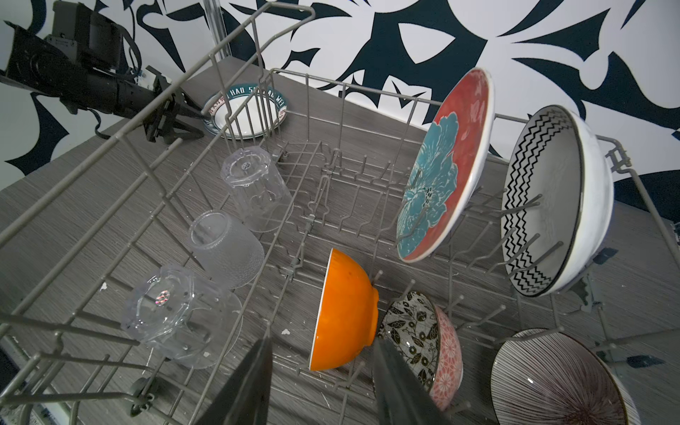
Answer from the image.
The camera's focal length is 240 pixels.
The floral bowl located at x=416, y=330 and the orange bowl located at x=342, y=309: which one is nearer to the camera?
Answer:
orange bowl
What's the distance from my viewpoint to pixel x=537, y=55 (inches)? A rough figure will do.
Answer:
17
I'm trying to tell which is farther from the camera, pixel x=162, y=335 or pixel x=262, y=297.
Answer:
pixel x=262, y=297
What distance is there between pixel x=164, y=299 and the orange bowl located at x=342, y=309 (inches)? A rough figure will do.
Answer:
7
